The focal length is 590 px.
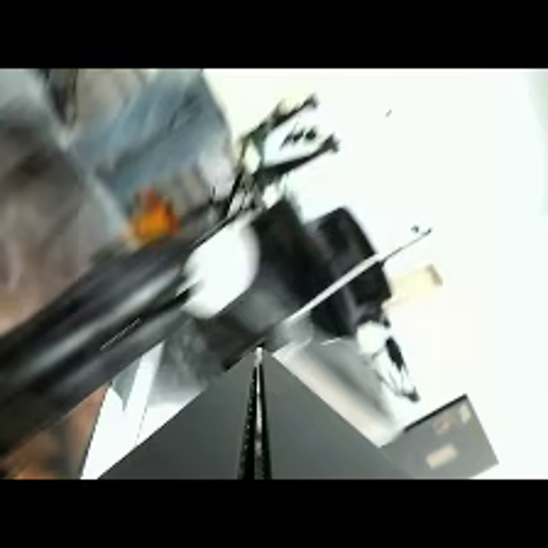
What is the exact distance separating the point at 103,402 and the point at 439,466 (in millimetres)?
1350

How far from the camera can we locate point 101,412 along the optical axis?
80.9cm

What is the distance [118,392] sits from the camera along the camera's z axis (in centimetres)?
87.1

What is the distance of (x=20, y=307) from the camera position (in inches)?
28.36

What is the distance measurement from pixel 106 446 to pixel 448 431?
119.8cm

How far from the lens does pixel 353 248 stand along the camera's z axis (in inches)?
64.15

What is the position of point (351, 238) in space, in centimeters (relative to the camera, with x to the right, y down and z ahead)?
(26.2, -12.4, 161.4)

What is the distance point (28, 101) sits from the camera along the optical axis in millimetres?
967

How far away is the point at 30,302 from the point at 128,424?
9.39 inches

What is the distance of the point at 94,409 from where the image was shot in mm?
797

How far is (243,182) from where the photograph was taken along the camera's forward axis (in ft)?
7.78

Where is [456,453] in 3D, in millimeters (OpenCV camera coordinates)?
(621, 528, 1818)

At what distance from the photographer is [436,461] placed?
1.82 meters

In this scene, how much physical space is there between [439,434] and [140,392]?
1066 millimetres

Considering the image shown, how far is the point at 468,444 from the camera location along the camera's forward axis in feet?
5.90

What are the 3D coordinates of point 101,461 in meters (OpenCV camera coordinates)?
(-0.200, 0.231, 0.762)

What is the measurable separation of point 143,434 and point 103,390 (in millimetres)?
106
